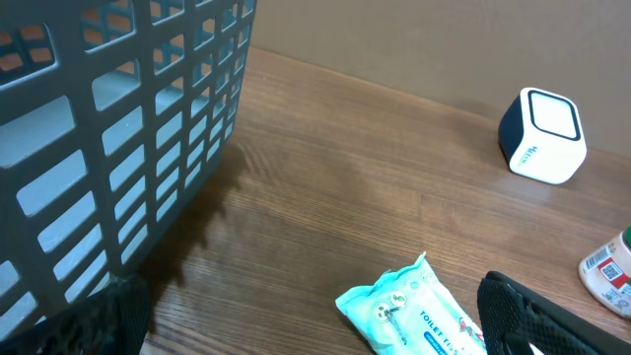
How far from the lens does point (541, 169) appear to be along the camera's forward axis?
44.8 centimetres

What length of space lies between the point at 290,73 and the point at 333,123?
15.5cm

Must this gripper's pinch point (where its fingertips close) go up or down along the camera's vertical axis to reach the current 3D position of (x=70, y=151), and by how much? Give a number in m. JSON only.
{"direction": "up", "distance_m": 0.043}

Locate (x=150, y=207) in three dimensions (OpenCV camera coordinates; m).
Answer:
(-0.106, 0.019, 0.202)

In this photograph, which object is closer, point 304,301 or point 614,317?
point 304,301

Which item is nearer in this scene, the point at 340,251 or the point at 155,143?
the point at 155,143

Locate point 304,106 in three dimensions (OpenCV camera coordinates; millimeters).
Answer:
(-19, -109, 483)

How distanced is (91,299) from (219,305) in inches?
7.01

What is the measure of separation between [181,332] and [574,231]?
1.474 ft

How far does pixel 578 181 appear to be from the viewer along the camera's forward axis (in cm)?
48.3

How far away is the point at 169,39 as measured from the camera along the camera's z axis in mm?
148

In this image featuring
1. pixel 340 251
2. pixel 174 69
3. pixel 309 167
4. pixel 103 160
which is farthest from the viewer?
pixel 309 167

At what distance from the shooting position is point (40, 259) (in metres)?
0.122

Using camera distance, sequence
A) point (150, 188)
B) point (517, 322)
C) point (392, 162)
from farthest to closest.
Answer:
point (392, 162), point (150, 188), point (517, 322)

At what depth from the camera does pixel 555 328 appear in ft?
0.218

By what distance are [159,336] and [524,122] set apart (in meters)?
0.496

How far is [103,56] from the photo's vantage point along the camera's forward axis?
4.45 inches

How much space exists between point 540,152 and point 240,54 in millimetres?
415

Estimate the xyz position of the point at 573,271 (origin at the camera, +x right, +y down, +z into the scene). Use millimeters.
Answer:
(276, 100, 340)

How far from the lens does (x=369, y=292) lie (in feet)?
0.783

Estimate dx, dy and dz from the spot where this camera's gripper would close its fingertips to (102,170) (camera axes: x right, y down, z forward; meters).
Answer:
(-0.092, -0.037, 0.043)

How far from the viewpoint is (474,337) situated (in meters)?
0.211

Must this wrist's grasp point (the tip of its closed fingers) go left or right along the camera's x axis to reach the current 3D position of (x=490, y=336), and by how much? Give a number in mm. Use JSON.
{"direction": "right", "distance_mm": 49}

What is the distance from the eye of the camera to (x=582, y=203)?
441mm

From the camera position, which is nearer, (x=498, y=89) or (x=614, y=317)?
(x=614, y=317)

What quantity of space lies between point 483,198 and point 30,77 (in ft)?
1.414

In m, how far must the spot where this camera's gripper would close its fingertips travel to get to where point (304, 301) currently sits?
0.171
